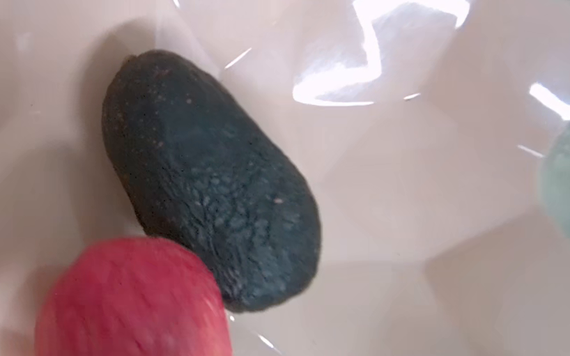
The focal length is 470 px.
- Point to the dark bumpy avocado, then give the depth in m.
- x=209, y=182, 0.136 m
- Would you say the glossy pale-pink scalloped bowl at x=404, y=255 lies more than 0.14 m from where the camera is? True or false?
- true
